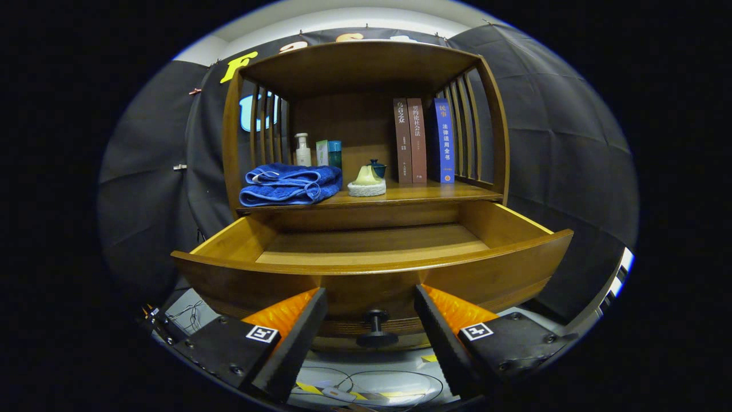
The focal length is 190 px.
What's the camera depth reading for the countertop at [423, 194]?
[1] 5.0 cm
[2] 9.4 cm
[3] 17.7 cm
[4] 33.2 cm
Answer: 4
So how far is the folded blue towel at [289, 184] from the blue container at [334, 153]?
[1] 24.4 cm
[2] 71.0 cm
[3] 41.6 cm
Answer: 1
How far is the blue container at [334, 153] from where the picture was taken?
[1] 89.2 cm
[2] 49.9 cm
[3] 285.1 cm
[4] 159.4 cm
Answer: 2
